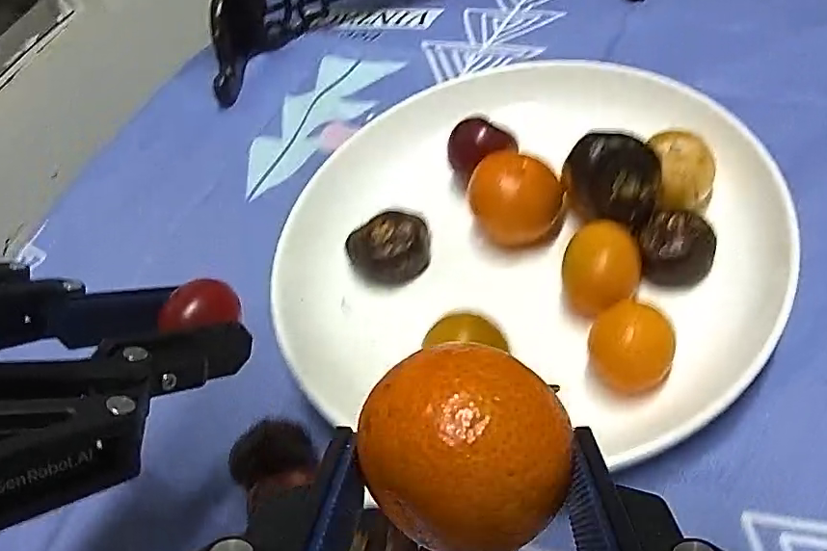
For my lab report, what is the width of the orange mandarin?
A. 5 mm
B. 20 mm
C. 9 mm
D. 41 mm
D
